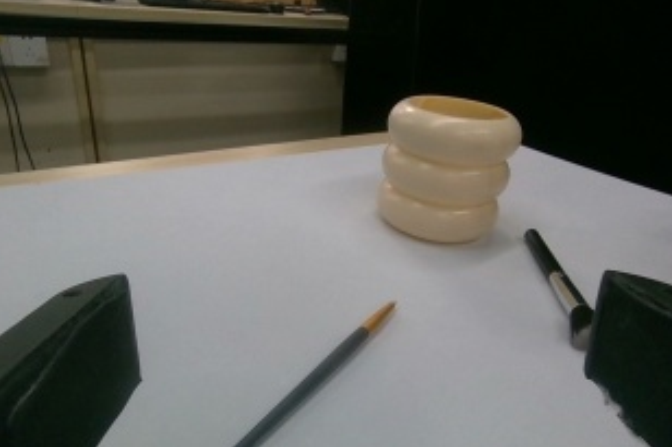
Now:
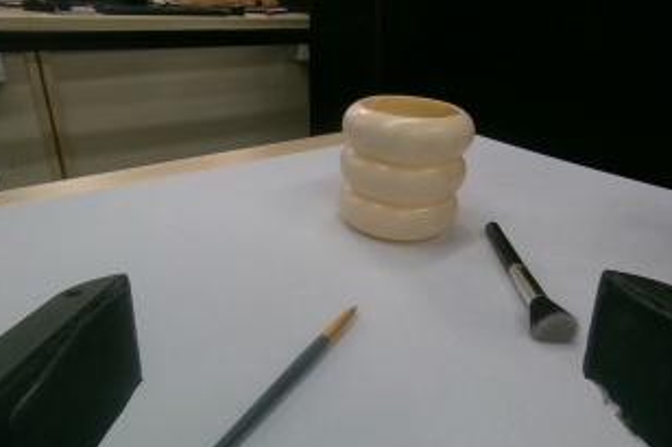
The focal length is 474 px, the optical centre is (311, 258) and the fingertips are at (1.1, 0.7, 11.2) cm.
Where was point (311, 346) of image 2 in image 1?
[350, 337]
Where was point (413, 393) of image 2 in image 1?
[451, 392]
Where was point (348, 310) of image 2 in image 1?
[386, 305]
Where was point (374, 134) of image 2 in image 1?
[419, 132]
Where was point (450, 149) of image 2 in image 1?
[495, 152]
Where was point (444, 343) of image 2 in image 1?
[482, 345]
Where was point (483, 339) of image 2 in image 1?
[522, 343]
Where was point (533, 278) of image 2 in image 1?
[574, 286]
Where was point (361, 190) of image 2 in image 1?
[401, 189]
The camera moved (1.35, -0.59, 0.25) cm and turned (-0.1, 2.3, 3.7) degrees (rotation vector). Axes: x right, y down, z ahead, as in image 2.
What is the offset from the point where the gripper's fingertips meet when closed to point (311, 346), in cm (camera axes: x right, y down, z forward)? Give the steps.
Match in image 1: (350, 337)
Lens distortion: small
Without the rotation = (350, 337) rotated by (0.1, -2.3, -3.7) degrees = (336, 334)
Disparity in x = 336 − 311 = 25 px
Pixels from centre = 336 − 311 = 25 px
Depth = (focal length × move right − pixels from centre × move ahead) / disparity = (474 × 1.35 − 25 × 0.25) / 25 = (639.9 − 6.25) / 25 = 633.65 / 25 = 25.3 cm
Right of the camera = (x − centre x) × depth / focal length = (311 − 311) × 25.3 / 474 = 0.0 cm
Down from the camera = (y − centre y) × depth / focal length = (346 − 258) × 25.3 / 474 = 4.7 cm
Offset = (right, down, depth) − fingertips = (0.0, 4.7, 25.3) − (1.1, 0.7, 11.2) = (-1.1, 4.0, 14.1) cm
Between the fingers? no
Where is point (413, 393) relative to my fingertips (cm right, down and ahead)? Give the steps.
Match in image 1: (451, 392)
Lens distortion: small
Without the rotation = (451, 392) rotated by (0.1, -2.3, -3.7) degrees = (439, 381)
Disparity in x = 439 − 413 = 26 px
Pixels from centre = 439 − 311 = 128 px
Depth = (focal length × move right − pixels from centre × move ahead) / disparity = (474 × 1.35 − 128 × 0.25) / 26 = (639.9 − 32) / 26 = 607.9 / 26 = 23.4 cm
Right of the camera = (x − centre x) × depth / focal length = (413 − 311) × 23.4 / 474 = 5.0 cm
Down from the camera = (y − centre y) × depth / focal length = (393 − 258) × 23.4 / 474 = 6.7 cm
Offset = (right, down, depth) − fingertips = (5.0, 6.7, 23.4) − (1.1, 0.7, 11.2) = (3.9, 6.0, 12.2) cm
Between the fingers? no
